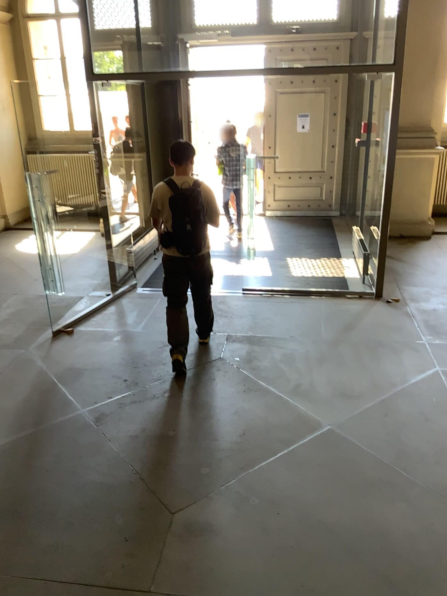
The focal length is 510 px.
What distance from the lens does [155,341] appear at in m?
4.69

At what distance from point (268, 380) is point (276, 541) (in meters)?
1.55

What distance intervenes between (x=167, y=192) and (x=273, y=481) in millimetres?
2170

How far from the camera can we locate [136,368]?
4.25m

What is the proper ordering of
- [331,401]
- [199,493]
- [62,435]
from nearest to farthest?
1. [199,493]
2. [62,435]
3. [331,401]

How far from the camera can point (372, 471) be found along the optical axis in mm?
3049

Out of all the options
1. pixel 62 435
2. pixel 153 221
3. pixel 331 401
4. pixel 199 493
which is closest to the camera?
pixel 199 493

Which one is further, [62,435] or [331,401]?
[331,401]

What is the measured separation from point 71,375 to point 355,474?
2.32 meters

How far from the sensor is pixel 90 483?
301 cm

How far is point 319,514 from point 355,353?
6.12 feet

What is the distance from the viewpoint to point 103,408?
372 cm

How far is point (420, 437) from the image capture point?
3324 mm

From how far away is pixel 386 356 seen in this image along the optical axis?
4334 millimetres

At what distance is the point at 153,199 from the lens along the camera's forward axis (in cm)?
400

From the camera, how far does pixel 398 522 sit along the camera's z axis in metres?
2.70

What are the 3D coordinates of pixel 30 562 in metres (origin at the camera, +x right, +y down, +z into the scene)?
(-0.94, 1.29, 2.52)

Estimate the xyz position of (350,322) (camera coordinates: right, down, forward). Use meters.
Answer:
(1.22, 0.24, 4.95)

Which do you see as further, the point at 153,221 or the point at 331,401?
the point at 153,221

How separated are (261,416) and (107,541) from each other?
1.36m

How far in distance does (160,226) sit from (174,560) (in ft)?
7.78

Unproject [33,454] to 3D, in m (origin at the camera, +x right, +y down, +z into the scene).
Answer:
(-1.19, 0.98, 3.24)
